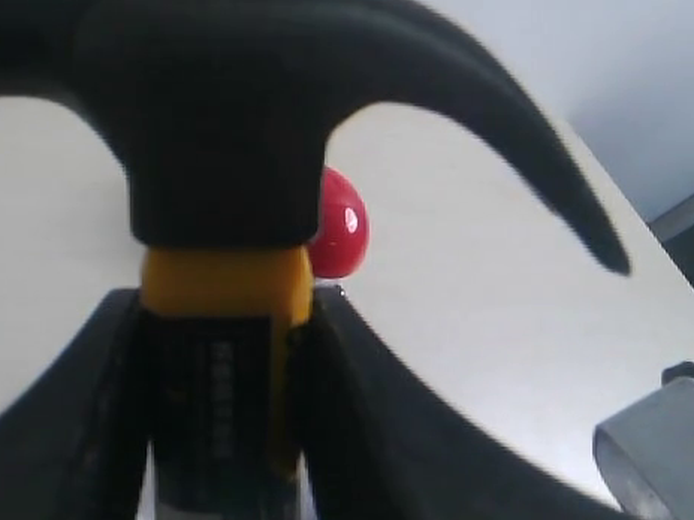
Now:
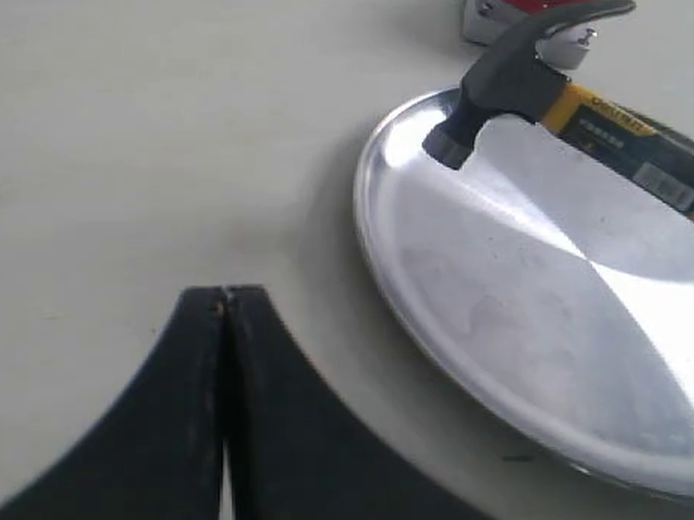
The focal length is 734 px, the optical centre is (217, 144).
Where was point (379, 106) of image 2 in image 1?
hidden
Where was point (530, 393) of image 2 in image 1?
out of view
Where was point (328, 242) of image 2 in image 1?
out of view
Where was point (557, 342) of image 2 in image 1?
out of view
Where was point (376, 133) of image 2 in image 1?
hidden
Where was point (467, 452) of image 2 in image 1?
out of view
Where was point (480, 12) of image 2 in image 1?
hidden
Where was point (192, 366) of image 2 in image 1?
on the gripper
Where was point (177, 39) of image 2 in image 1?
out of view
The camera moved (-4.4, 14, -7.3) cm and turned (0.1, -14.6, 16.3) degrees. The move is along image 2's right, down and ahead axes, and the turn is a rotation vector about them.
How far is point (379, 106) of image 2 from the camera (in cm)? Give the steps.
In image 1: hidden, so can't triangulate
Depth ~ 47.0 cm
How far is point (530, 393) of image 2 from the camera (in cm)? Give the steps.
In image 1: out of view, so can't triangulate
Depth ~ 33.0 cm
